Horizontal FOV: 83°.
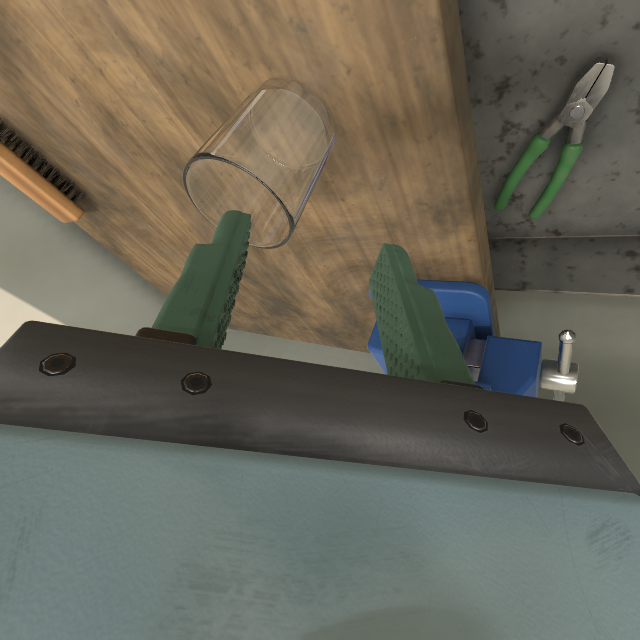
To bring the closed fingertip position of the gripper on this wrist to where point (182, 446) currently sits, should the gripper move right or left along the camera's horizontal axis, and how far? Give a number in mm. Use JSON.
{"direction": "left", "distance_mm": 17}

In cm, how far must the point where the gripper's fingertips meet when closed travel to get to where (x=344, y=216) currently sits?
21.1

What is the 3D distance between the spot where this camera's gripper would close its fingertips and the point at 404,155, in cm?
16.1

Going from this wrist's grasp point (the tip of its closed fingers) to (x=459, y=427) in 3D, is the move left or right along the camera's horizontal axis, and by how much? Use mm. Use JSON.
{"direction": "right", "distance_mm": 28}

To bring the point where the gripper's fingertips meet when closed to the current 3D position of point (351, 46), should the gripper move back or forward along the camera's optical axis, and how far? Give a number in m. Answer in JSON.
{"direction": "forward", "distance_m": 0.067}

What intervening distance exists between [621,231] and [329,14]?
1.337 feet

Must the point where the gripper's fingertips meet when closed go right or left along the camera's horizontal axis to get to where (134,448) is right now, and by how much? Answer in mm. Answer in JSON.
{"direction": "left", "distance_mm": 22}

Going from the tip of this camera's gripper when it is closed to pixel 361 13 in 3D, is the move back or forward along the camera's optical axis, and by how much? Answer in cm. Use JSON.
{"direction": "forward", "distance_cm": 5.1}

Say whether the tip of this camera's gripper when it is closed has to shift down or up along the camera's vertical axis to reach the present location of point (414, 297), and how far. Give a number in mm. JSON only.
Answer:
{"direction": "down", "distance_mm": 22}

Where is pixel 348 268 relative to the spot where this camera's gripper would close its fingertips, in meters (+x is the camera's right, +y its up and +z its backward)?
(0.036, 0.031, -0.270)

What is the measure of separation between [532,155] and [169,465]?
0.439m

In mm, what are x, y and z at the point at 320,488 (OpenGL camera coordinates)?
(0, -23, -50)

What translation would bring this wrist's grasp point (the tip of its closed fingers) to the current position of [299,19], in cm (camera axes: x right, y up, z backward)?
(-1.0, 14.9, -6.5)

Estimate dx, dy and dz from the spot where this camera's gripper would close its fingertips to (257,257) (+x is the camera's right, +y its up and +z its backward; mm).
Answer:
(-80, 54, -331)

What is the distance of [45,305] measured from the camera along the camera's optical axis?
2.030 ft

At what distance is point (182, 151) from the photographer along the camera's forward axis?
35.8 centimetres

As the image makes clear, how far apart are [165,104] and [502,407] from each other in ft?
1.178

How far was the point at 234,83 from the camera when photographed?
26.9cm

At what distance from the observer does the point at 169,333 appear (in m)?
0.078

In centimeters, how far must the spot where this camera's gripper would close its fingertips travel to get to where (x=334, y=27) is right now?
15.5
